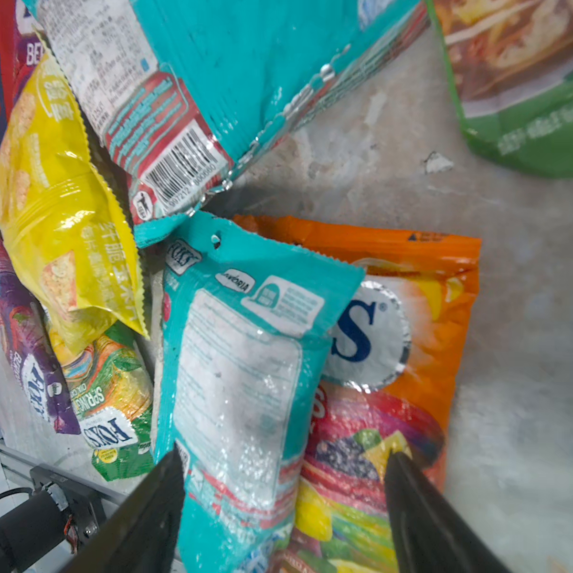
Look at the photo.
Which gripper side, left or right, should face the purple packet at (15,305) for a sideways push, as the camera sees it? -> left
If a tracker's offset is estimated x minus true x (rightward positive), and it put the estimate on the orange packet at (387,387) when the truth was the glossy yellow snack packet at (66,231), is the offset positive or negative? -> positive
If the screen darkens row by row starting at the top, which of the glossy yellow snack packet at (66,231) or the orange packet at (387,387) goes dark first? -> the glossy yellow snack packet
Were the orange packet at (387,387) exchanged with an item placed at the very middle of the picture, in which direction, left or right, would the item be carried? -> right
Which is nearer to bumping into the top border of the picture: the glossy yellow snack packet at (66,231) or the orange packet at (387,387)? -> the glossy yellow snack packet
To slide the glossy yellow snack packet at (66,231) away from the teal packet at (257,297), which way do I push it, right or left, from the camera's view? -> left
